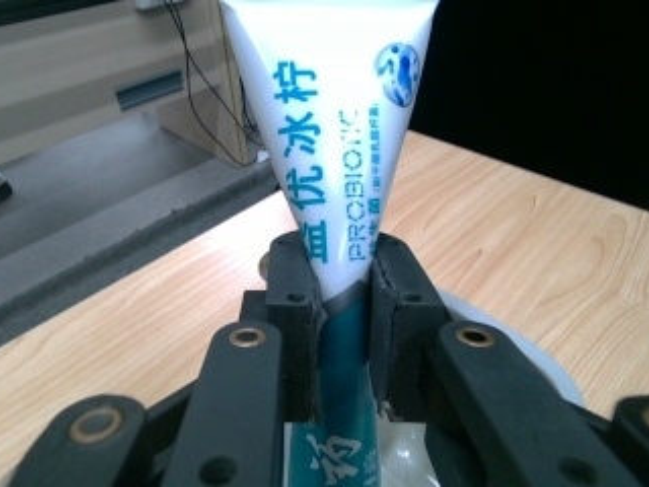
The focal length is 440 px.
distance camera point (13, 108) 98.5 cm
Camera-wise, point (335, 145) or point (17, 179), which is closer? point (335, 145)
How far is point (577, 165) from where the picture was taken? 94.4 cm
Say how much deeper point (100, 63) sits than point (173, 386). 83.7 cm
